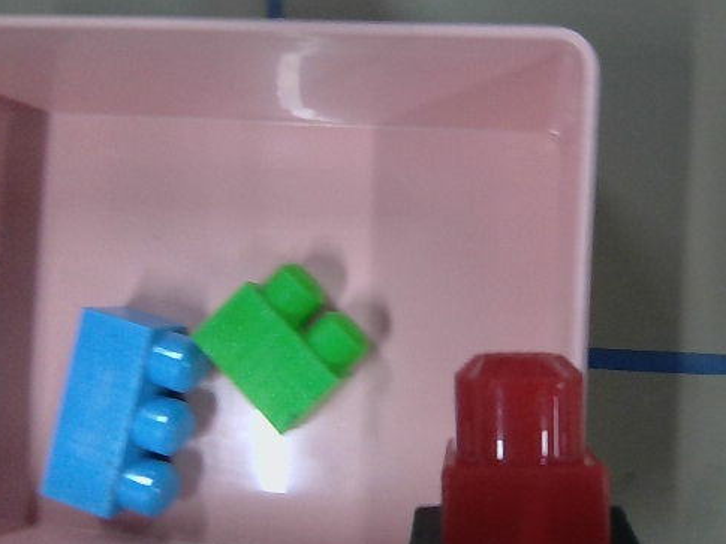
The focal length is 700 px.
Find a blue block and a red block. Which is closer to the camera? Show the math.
Blue block: at (126, 418), depth ≈ 33.7 cm
Red block: at (526, 514), depth ≈ 13.0 cm
Depths: 13.0 < 33.7
Answer: red block
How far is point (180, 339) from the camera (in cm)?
34.4
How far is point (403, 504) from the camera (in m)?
0.351
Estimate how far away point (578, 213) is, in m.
0.249
